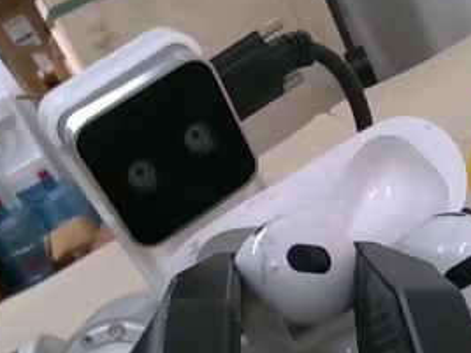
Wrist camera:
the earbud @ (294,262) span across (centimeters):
1.6
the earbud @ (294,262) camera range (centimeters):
9.4
